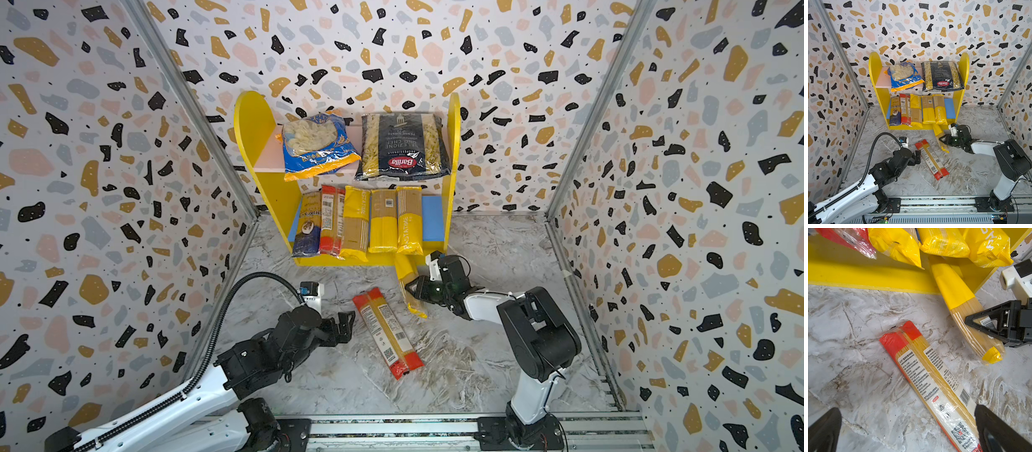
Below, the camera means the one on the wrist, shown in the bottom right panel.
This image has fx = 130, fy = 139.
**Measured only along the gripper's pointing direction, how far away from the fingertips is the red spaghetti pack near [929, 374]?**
138 mm.

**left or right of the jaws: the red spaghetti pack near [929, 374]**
Easy: right.

